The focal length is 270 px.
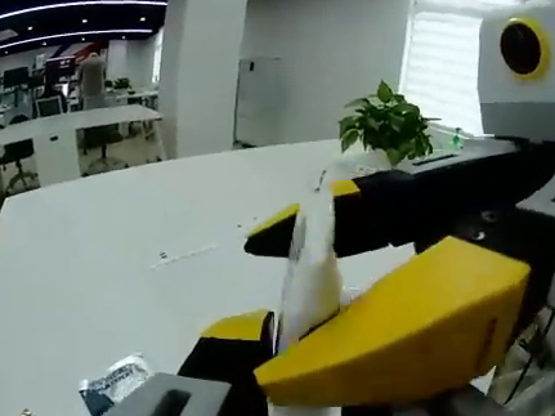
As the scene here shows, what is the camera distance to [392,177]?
0.102 meters

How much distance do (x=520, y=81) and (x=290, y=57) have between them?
10.655 ft

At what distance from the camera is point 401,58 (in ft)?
6.411

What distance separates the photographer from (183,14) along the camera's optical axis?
6.461ft

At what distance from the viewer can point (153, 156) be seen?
2.819 meters

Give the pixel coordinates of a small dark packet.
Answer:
(115, 383)

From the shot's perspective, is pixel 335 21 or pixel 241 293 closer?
pixel 241 293

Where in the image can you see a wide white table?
(95, 260)

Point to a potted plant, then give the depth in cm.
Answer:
(388,122), 86.0 cm

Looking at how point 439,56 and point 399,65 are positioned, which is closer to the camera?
point 439,56

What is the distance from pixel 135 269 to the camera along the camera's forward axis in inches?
17.80

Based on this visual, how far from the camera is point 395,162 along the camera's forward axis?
894 mm

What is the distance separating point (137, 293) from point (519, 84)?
1.683 feet

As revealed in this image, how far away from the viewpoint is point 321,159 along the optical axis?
1.182 meters

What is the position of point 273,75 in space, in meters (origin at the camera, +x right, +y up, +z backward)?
(-0.069, 1.606, -3.036)

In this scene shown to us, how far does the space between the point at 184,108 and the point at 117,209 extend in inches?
80.26

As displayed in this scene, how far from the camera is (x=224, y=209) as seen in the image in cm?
69.6

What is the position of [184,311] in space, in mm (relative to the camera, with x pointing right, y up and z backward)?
(-147, -163, -390)

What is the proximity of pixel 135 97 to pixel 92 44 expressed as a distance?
1.928 m

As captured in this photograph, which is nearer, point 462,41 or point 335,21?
point 462,41

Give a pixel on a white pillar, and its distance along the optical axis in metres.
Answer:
(198, 54), 2.214 metres
